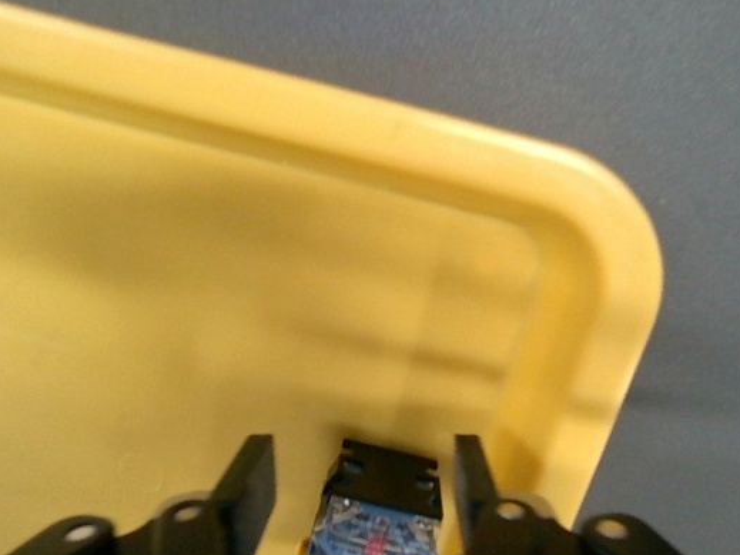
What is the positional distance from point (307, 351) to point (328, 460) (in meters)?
0.04

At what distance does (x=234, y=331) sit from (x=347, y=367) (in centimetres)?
3.7

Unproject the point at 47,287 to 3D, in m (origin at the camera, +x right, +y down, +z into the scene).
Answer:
(-0.099, 0.003, 0.172)

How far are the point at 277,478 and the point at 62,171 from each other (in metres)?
0.12

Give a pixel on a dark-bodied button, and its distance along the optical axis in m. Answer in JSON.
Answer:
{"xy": [371, 538], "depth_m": 0.154}

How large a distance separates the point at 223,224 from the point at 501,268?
8.3 cm

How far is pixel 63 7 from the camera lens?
0.15 meters

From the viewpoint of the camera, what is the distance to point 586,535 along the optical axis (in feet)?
0.34

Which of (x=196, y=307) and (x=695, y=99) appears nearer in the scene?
(x=695, y=99)

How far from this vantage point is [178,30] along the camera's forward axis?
15.1cm

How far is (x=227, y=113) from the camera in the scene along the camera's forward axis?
136 millimetres

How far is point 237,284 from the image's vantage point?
0.551 feet

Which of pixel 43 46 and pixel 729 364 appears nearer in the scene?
pixel 43 46

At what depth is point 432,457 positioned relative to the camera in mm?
179

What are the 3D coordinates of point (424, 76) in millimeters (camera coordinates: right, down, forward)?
(15, -55, 150)

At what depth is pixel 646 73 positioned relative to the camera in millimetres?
146

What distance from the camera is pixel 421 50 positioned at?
0.487 feet
